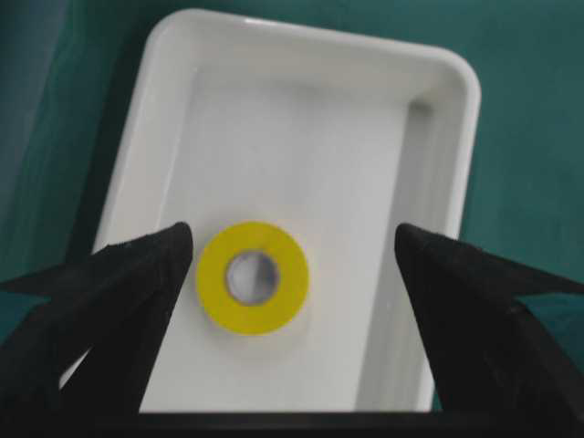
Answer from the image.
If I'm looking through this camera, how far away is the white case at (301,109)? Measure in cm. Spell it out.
Forty-three centimetres
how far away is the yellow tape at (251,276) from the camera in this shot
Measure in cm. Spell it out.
Forty-one centimetres
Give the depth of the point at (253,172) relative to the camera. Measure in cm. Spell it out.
Forty-three centimetres
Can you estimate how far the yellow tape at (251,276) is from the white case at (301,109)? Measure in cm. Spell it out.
Thirteen centimetres
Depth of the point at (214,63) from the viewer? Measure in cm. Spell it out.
Forty-four centimetres
